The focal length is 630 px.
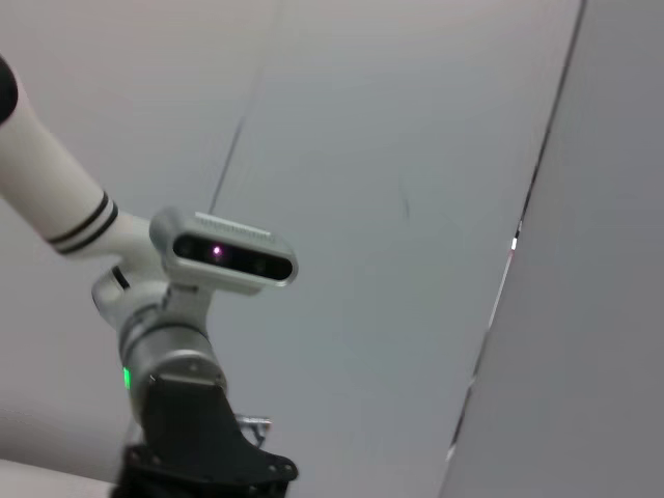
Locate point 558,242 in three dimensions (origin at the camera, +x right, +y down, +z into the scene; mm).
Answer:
(287, -11, 826)

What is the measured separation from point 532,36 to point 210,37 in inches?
17.69

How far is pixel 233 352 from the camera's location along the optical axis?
79.3 cm

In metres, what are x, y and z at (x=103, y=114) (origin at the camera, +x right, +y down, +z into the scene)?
(-0.269, -0.155, 0.724)

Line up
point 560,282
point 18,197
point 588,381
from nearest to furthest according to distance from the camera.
point 18,197 < point 588,381 < point 560,282

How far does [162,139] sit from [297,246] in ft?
0.685

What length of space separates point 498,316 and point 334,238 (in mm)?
269

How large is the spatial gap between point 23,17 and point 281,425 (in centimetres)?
56.9

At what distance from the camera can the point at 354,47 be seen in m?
0.812

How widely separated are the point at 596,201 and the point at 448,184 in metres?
0.190

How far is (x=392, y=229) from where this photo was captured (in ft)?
2.782

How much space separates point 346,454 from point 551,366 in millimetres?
294

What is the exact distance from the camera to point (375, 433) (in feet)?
2.820

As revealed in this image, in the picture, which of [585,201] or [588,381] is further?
[585,201]

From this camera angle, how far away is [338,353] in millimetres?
837

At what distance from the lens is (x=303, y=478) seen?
833 millimetres

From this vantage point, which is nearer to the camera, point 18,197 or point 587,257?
point 18,197

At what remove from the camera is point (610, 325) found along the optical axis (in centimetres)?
70.0

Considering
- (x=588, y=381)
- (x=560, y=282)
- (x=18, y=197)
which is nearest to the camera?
(x=18, y=197)

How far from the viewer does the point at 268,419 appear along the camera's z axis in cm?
81.3

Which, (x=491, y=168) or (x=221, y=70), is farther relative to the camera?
(x=491, y=168)

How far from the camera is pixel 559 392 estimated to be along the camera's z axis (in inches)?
29.25

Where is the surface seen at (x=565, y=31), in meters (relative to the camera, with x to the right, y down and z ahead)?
(0.323, -0.312, 0.905)
